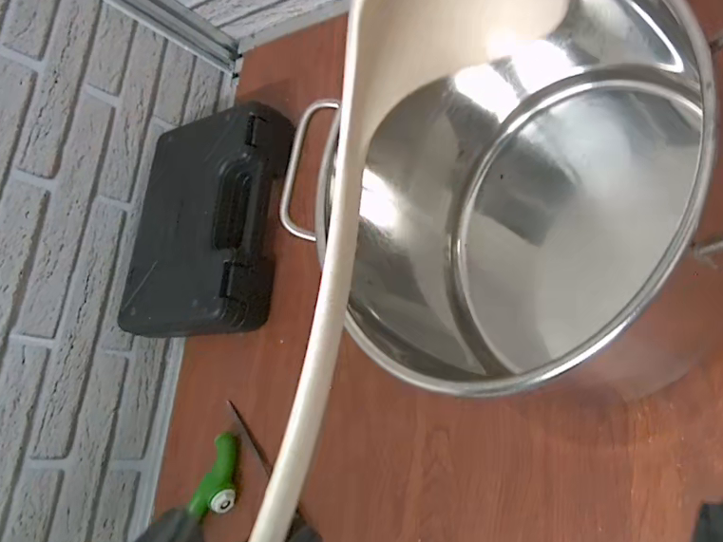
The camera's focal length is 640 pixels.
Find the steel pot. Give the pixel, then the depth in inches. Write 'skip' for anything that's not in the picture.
(611, 213), 18.4 inches
